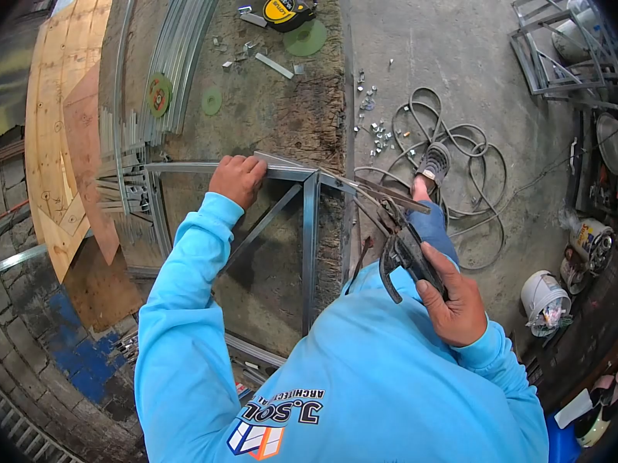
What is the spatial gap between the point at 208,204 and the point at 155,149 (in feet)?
1.521

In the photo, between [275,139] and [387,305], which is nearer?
[387,305]

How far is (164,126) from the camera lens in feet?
1.718

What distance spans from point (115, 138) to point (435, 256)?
985mm

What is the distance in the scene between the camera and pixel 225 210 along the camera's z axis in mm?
381

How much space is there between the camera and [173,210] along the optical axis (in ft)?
2.203

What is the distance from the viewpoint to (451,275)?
0.232 m

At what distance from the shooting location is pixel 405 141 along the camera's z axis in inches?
39.12

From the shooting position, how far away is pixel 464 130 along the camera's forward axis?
0.863m

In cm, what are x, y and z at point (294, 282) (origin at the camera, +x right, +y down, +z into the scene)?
(-3.6, 13.0, 59.4)

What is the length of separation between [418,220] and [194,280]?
22.71 inches

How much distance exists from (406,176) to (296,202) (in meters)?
0.764

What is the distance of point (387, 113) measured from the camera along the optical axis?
973mm

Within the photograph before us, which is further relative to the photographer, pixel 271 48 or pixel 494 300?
pixel 494 300

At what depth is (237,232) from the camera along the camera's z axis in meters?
0.597

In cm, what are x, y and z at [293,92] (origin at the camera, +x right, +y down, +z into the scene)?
(-3.0, -27.4, 41.1)

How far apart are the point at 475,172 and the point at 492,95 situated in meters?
0.407

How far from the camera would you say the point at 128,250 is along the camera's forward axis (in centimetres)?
93.0

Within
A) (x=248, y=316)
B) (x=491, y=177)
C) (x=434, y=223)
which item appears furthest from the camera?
(x=491, y=177)

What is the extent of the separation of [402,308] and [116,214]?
114.4 centimetres

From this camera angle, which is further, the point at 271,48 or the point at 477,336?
the point at 271,48

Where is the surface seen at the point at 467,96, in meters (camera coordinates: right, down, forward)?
(0.728, -0.615, 0.776)

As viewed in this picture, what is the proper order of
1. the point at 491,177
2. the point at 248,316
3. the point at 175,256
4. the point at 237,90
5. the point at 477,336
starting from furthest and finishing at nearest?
the point at 491,177
the point at 248,316
the point at 237,90
the point at 175,256
the point at 477,336
